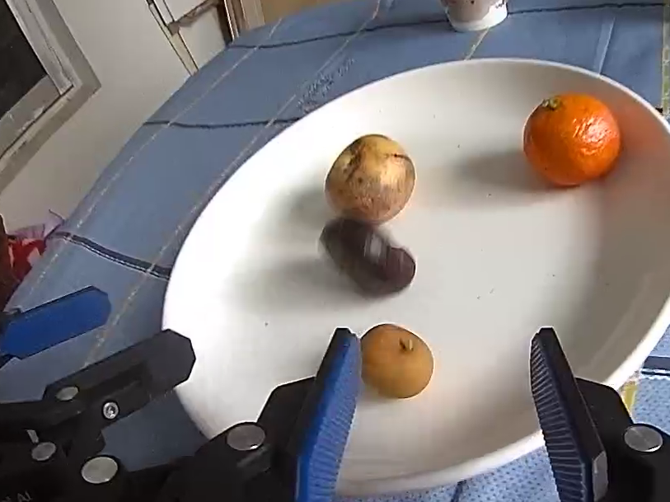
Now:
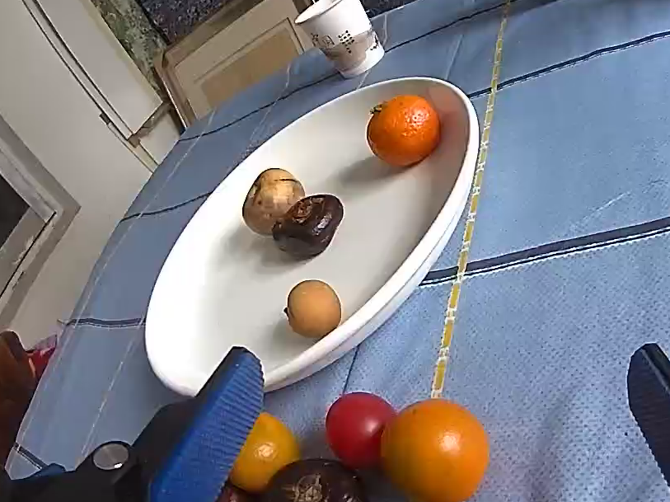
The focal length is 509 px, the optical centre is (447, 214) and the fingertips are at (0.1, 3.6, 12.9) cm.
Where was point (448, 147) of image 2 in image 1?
[630, 181]
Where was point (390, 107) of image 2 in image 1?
[568, 107]
